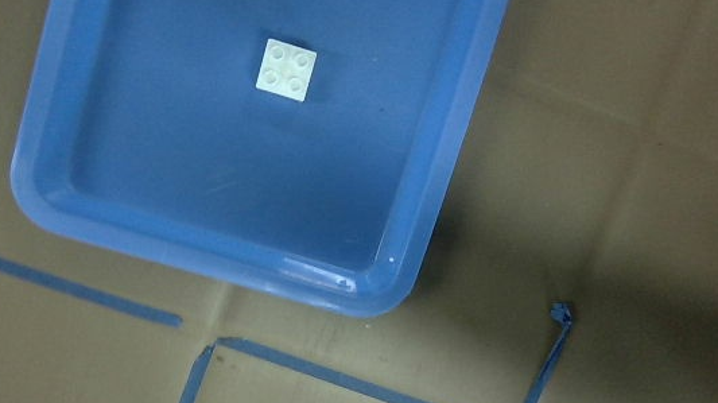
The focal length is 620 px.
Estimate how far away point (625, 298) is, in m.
0.458
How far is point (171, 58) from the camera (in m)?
0.410
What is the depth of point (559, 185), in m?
0.442
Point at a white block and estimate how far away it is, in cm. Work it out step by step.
Location: (287, 65)
Endpoints: (278, 95), (293, 44)
Apparent span = √((293 - 278)² + (95 - 44)²) = 53 px
Real span ≈ 3.3 cm
Depth = focal length × real span / apparent span = 620 × 3.3 / 53 = 38.6 cm
